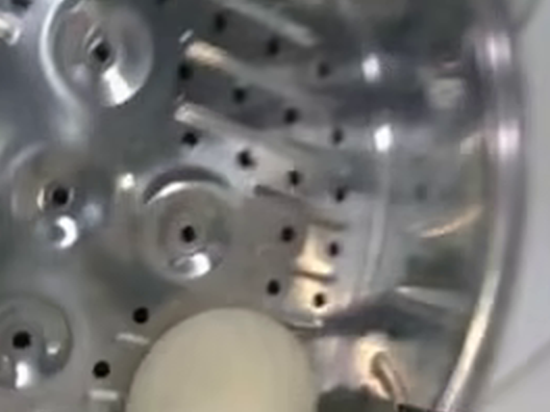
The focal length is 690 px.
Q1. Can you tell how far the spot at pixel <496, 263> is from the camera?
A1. 25.4 cm

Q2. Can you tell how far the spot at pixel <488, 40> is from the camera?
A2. 24.1 cm

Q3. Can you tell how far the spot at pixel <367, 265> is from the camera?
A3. 29.4 cm

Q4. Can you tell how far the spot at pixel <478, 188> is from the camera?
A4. 26.0 cm

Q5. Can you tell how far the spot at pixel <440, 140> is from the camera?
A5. 27.2 cm

